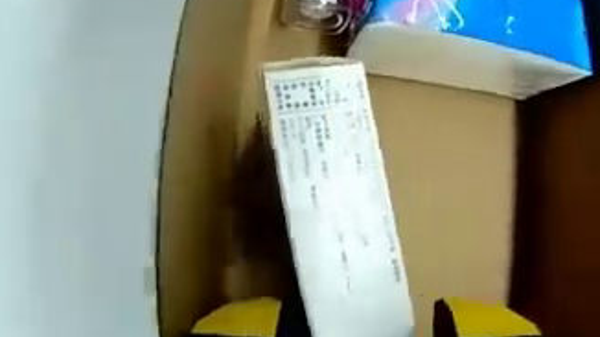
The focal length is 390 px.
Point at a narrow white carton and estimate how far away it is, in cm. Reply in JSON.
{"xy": [330, 170], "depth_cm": 9.6}
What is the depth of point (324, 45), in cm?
17.3
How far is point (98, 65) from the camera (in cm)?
15.0
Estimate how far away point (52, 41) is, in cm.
14.6
